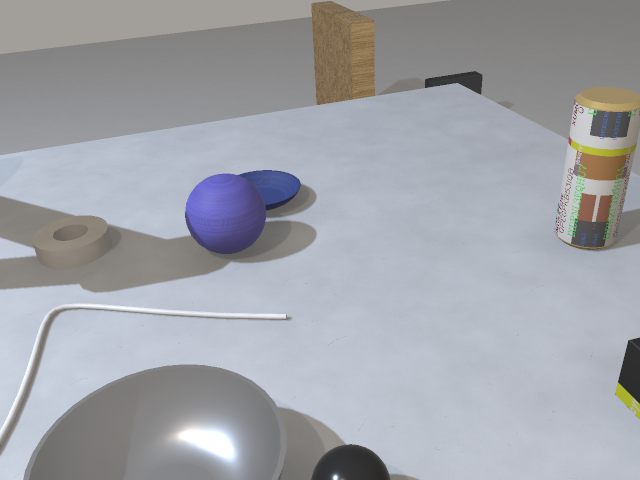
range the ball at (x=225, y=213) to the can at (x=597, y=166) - 31.3 centimetres.
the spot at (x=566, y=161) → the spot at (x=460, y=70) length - 309.6 centimetres.
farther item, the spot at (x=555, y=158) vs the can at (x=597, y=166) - The spot at (x=555, y=158).
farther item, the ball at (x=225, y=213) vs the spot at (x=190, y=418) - The ball at (x=225, y=213).
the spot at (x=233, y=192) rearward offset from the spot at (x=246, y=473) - 18.9 centimetres.
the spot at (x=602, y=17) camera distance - 442.7 centimetres.
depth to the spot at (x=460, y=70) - 347.1 centimetres.
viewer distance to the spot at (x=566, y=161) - 55.0 centimetres.
